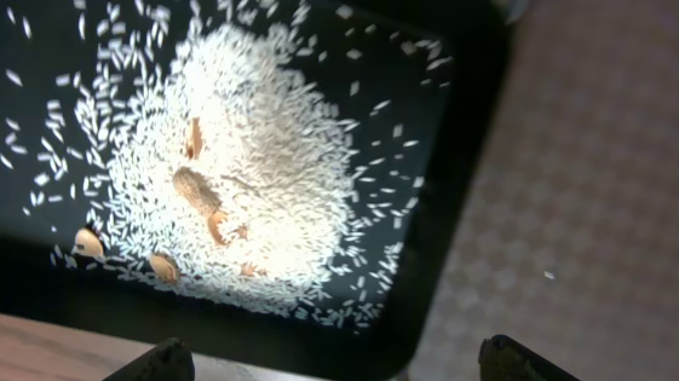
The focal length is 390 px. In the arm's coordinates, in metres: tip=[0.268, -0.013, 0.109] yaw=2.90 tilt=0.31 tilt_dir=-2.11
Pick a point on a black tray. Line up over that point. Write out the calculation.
Black tray: pixel (0, 282)
Spot straight below the gripper: (311, 246)
Gap right in the image ≈ -0.150 m
Gap up in the image ≈ -0.013 m
Image right, in the arm's axes = (cos(yaw), sin(yaw)) = (cos(2.90), sin(2.90)) = (-0.971, 0.239)
Image up, in the arm's axes = (-sin(yaw), cos(yaw)) = (-0.239, -0.971)
Move = gap right × image right + gap up × image up = -0.150 × (-0.971, 0.239) + (-0.013) × (-0.239, -0.971) = (0.149, -0.023) m
Target = tip + move = (0.268, -0.013) + (0.149, -0.023) = (0.417, -0.036) m
Distance to move = √(0.149² + (-0.023)²) = 0.151 m
Lined up before the move (within 0.02 m)? 0.151 ≥ 0.02, so no
